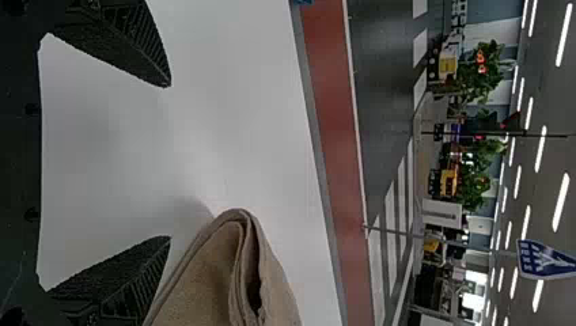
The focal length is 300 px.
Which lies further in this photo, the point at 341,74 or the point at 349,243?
the point at 349,243

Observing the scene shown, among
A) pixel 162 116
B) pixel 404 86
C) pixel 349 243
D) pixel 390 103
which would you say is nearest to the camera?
pixel 162 116

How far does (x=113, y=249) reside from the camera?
0.795ft

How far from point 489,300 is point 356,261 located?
699.9cm

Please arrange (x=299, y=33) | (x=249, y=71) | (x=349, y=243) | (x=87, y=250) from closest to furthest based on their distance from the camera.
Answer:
1. (x=87, y=250)
2. (x=249, y=71)
3. (x=299, y=33)
4. (x=349, y=243)

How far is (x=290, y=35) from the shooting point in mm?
435

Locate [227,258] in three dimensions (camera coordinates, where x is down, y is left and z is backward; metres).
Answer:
(0.102, 0.064, -0.308)

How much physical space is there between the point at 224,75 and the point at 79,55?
0.15 meters

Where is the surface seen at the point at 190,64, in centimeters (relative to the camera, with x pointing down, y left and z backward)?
(-9.7, 9.7, -29.3)

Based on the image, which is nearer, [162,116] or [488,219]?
[162,116]

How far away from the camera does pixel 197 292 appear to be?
295mm

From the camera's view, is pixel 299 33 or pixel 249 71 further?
pixel 299 33

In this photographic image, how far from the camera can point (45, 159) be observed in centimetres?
19.9

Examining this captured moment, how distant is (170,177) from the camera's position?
11.19 inches

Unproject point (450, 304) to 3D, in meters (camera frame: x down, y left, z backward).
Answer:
(4.047, -4.579, -8.232)

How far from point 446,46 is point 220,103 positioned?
374.63 inches

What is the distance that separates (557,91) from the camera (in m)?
6.30

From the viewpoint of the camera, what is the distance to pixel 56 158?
0.20 m

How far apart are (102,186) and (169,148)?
0.07 m

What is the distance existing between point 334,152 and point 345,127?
0.37 meters

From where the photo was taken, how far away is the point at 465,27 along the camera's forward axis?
30.783ft

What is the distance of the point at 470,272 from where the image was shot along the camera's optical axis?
27.823ft

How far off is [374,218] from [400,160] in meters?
1.70
